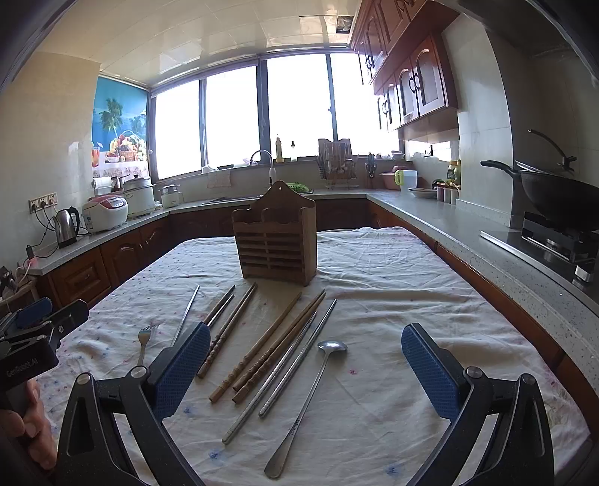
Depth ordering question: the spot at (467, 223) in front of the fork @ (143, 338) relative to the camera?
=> no
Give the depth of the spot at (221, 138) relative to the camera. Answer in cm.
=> 186.6 centimetres
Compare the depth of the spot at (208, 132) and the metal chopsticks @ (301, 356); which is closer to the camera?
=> the metal chopsticks @ (301, 356)
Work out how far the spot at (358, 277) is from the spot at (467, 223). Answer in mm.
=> 415 millimetres
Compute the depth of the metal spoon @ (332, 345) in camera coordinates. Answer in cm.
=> 23.9 centimetres
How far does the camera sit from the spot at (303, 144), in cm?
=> 185.5 centimetres
